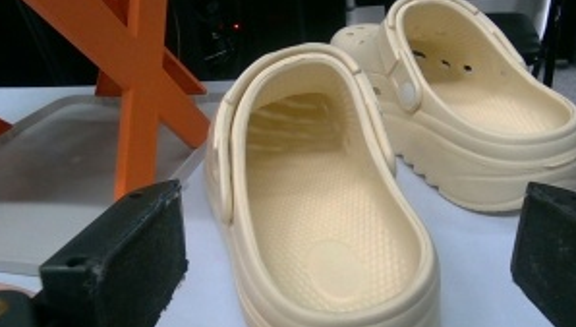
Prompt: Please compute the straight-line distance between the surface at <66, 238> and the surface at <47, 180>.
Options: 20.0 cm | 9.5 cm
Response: 9.5 cm

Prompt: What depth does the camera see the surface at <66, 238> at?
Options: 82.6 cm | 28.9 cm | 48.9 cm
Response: 28.9 cm

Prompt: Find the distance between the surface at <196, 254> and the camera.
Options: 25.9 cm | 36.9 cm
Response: 25.9 cm

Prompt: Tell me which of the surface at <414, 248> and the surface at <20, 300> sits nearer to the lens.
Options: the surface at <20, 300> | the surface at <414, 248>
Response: the surface at <20, 300>

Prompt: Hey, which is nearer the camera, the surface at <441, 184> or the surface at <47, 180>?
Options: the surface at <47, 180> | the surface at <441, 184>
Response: the surface at <441, 184>

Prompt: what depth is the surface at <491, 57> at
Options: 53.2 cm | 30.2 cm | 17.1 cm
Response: 30.2 cm

